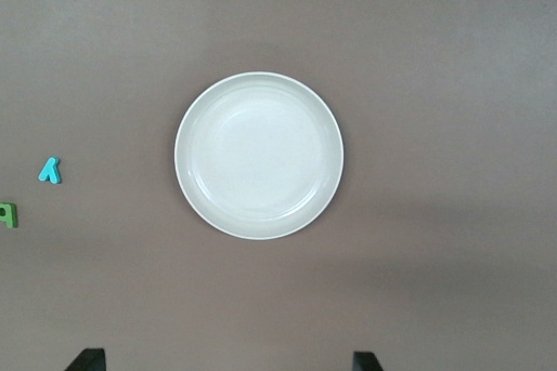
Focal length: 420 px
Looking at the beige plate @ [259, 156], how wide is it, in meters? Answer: 0.199 m or so.
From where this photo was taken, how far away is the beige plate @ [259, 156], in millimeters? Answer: It's about 511 mm away.
